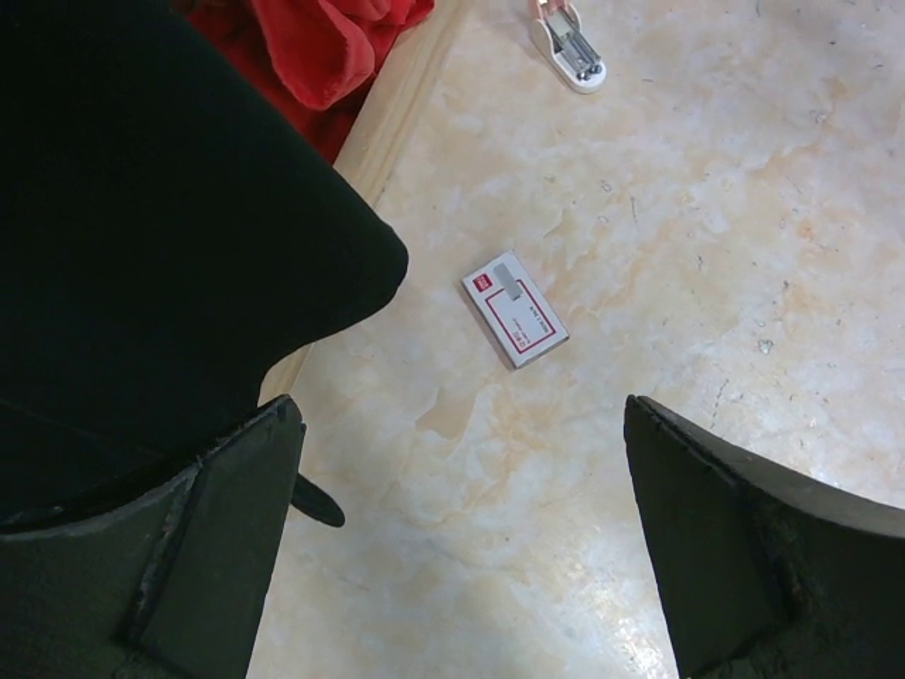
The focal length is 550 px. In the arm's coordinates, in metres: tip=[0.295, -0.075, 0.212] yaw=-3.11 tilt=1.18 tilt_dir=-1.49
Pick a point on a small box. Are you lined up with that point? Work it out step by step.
Small box: at (504, 293)
Where the gripper would land if lowered vertically: (510, 470)
Gap right in the picture ≈ 0.000 m
Gap up in the picture ≈ 0.109 m
Picture right, in the arm's axes = (cos(yaw), sin(yaw)) = (cos(-3.11), sin(-3.11)) = (-1.000, -0.032)
Picture up, in the arm's axes = (-sin(yaw), cos(yaw)) = (0.032, -1.000)
Move = gap right · picture right + gap up · picture up = 0.000 · (-1.000, -0.032) + 0.109 · (0.032, -1.000) = (0.003, -0.109) m
New position = tip + move = (0.295, -0.075) + (0.003, -0.109) = (0.298, -0.184) m
Length of the move = √(0.003² + (-0.109)²) = 0.109 m
Lined up (within 0.02 m)? 0.109 ≥ 0.02, so no
